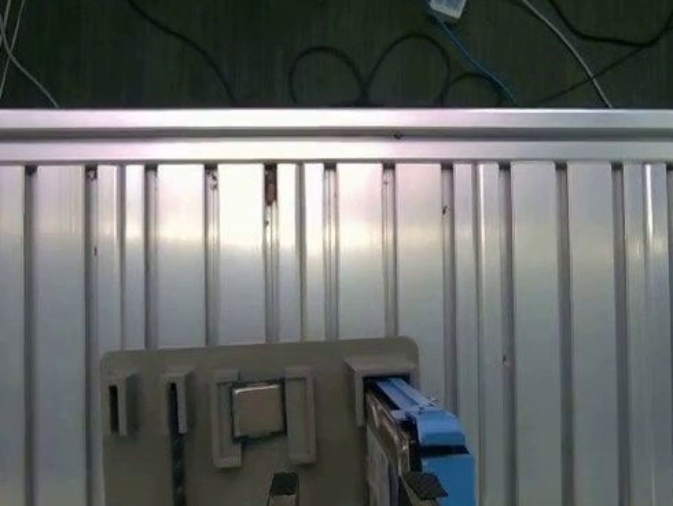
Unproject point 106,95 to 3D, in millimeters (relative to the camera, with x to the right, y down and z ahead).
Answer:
(-505, -345, 1195)

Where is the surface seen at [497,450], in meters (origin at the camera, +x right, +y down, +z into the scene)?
(0.108, 0.133, 0.361)

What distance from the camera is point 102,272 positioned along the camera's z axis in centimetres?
35.4

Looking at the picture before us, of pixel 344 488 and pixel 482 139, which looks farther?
pixel 482 139

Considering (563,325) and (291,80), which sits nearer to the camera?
(563,325)

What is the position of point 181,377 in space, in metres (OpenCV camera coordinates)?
(-0.094, 0.075, 0.323)

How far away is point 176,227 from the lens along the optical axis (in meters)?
0.360

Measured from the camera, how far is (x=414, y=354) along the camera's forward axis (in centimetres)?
35.6

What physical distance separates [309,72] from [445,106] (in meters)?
0.312

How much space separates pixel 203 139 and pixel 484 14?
1.091 meters

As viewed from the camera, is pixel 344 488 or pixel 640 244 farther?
pixel 640 244

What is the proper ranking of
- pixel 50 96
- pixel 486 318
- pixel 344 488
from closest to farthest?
pixel 344 488
pixel 486 318
pixel 50 96

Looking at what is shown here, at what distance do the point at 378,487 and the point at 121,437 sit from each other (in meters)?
0.170

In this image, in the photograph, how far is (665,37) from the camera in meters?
1.303

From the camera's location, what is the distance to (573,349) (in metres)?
0.371

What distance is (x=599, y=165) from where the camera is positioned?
0.385 metres

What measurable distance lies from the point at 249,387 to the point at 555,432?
8.19 inches

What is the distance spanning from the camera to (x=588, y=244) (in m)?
0.379

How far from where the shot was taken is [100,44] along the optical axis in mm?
1205

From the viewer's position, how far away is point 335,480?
34.3 centimetres

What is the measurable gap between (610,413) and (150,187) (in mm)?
347

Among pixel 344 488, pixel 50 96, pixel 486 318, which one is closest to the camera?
pixel 344 488

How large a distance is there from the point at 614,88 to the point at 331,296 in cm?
119.0
